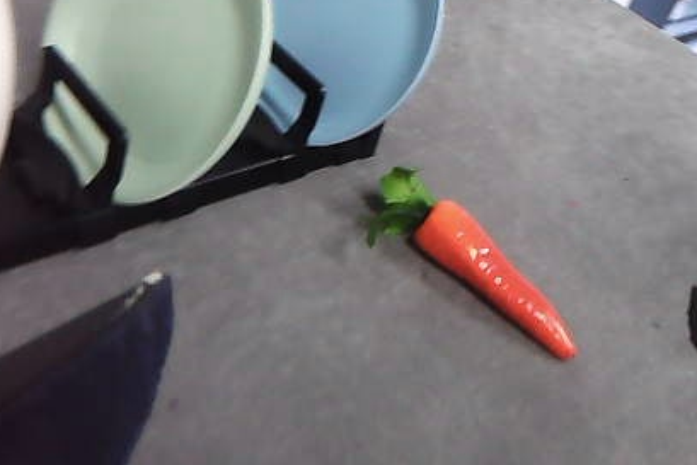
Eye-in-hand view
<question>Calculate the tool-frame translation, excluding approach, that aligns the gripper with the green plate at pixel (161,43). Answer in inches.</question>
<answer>Left 7.4 inches, then down 2.0 inches.</answer>
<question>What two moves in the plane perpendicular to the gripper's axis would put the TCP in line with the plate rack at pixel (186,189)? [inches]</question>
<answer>Left 6.6 inches, then down 5.6 inches.</answer>
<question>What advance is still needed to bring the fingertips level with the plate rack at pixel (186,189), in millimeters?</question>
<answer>Approximately 363 millimeters.</answer>
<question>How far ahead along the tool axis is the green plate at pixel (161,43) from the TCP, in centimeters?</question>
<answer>Approximately 40.1 centimeters.</answer>
